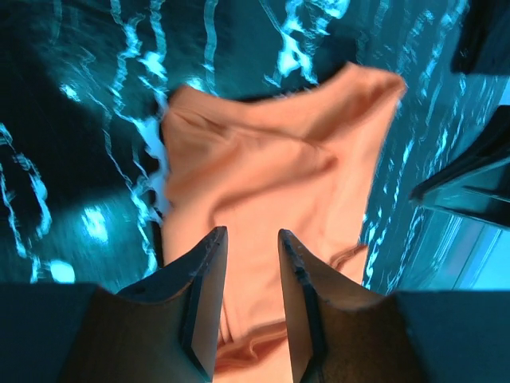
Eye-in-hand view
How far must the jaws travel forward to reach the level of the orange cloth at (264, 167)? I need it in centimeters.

6.2 cm.

